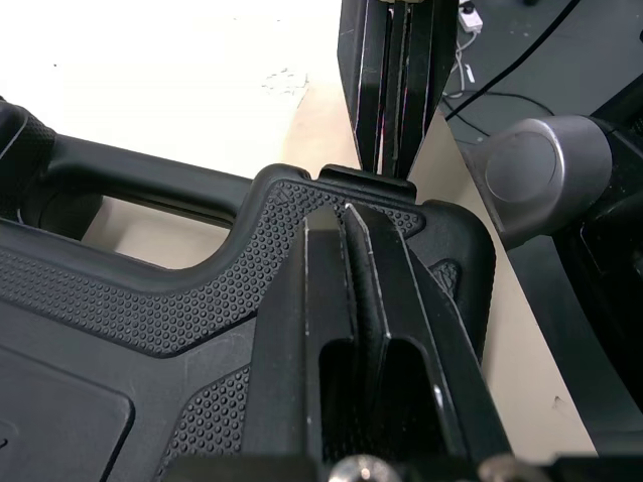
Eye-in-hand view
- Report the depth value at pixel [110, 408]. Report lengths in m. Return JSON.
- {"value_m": 0.087}
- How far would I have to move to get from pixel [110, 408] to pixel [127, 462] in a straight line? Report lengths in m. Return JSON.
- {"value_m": 0.012}
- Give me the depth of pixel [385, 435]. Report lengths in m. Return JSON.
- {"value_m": 0.060}
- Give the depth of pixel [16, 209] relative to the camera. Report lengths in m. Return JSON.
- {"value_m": 0.135}
